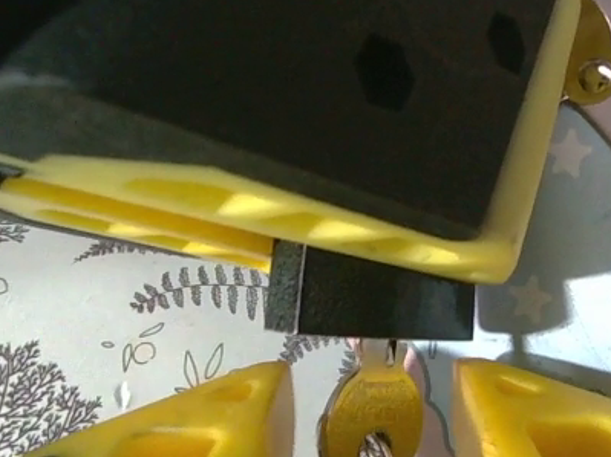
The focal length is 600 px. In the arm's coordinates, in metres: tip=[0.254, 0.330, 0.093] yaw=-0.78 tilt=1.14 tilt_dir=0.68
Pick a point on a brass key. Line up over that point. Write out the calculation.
Brass key: pixel (369, 414)
Spot straight below the gripper: (373, 390)
Gap right in the picture ~ -0.001 m
Gap up in the picture ~ -0.004 m
Picture right, in the arm's axes = (cos(yaw), sin(yaw)) = (cos(-0.78), sin(-0.78)) = (0.711, -0.703)
Picture up, in the arm's axes = (-sin(yaw), cos(yaw)) = (0.703, 0.711)
Move = gap right * picture right + gap up * picture up = -0.001 * (0.711, -0.703) + (-0.004) * (0.703, 0.711) = (-0.004, -0.002) m
Target = tip + move = (0.254, 0.330) + (-0.004, -0.002) = (0.250, 0.328) m
Distance to move = sqrt((-0.004)**2 + (-0.002)**2) = 0.004 m
Lined up to begin with (within 0.02 m)? 0.004 < 0.02, so yes
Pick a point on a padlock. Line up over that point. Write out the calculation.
Padlock: pixel (369, 294)
Spot straight below the gripper: (373, 390)
Gap right in the picture ~ -0.006 m
Gap up in the picture ~ 0.004 m
Picture right, in the arm's axes = (cos(yaw), sin(yaw)) = (cos(-0.78), sin(-0.78)) = (0.711, -0.703)
Picture up, in the arm's axes = (-sin(yaw), cos(yaw)) = (0.703, 0.711)
Move = gap right * picture right + gap up * picture up = -0.006 * (0.711, -0.703) + 0.004 * (0.703, 0.711) = (-0.001, 0.007) m
Target = tip + move = (0.254, 0.330) + (-0.001, 0.007) = (0.253, 0.337) m
Distance to move = sqrt((-0.001)**2 + 0.007**2) = 0.007 m
Lined up to begin with (within 0.02 m)? 0.007 < 0.02, so yes
